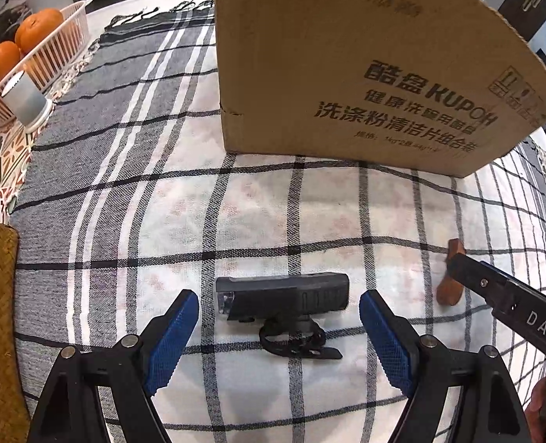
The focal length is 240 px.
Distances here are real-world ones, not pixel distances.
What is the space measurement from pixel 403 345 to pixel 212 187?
0.460 feet

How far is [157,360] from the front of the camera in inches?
2.63

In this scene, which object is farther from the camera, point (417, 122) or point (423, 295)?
point (423, 295)

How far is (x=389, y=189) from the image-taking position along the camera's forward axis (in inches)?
6.76

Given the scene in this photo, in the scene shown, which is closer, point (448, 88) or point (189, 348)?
point (448, 88)

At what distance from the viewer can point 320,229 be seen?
15.5 cm

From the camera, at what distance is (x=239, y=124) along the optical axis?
131 millimetres

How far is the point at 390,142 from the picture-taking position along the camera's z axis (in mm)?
144

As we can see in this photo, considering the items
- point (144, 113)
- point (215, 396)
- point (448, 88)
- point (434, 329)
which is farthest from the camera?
point (144, 113)

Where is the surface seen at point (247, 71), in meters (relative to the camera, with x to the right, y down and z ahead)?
(-0.012, -0.068, 0.094)

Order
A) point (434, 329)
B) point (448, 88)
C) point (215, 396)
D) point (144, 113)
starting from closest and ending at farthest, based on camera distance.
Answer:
point (448, 88)
point (215, 396)
point (434, 329)
point (144, 113)

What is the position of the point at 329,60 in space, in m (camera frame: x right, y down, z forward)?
(0.024, -0.071, 0.086)

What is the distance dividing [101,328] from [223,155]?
149mm

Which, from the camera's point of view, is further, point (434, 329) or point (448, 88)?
point (434, 329)

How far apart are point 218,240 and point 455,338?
0.203 metres

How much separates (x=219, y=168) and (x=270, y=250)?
0.066m

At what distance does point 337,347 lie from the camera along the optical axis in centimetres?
13.3

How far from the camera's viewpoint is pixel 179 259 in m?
0.140

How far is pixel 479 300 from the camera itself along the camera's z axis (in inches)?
5.97

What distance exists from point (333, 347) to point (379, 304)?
0.058 metres

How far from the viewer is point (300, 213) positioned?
0.157 metres

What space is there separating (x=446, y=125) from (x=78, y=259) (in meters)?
0.265

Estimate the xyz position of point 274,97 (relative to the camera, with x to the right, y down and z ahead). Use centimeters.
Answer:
(0.0, -6.3, 11.1)
